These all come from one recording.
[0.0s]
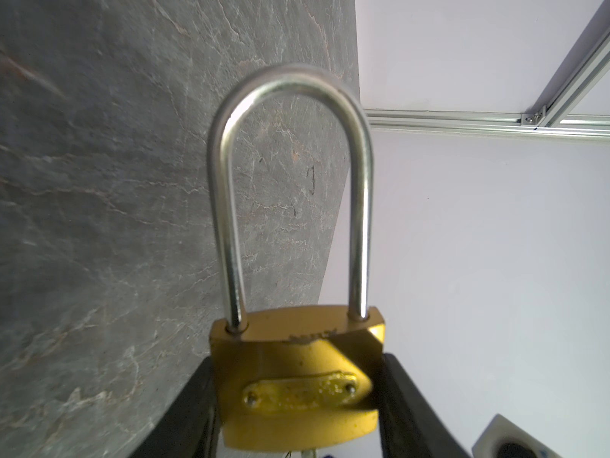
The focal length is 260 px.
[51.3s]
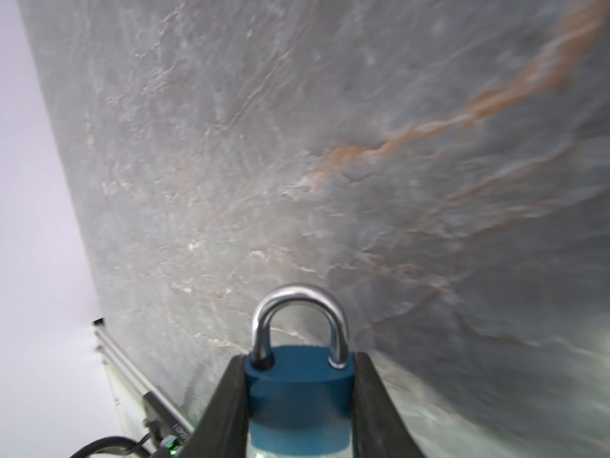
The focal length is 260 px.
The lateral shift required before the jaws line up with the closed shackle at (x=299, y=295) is 0.3 cm to the right.
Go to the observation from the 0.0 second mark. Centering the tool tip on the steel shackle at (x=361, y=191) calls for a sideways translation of 2.0 cm to the right.
